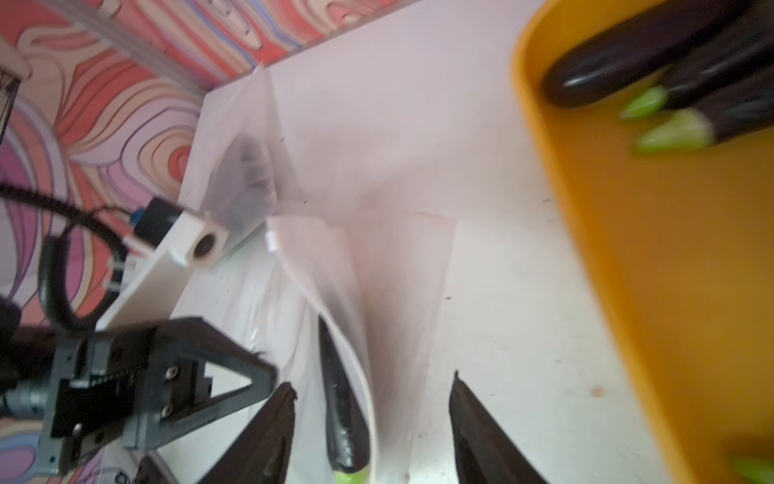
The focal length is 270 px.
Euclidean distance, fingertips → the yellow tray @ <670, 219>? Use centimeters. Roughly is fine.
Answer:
23 cm
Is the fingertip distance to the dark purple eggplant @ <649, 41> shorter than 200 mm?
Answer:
No
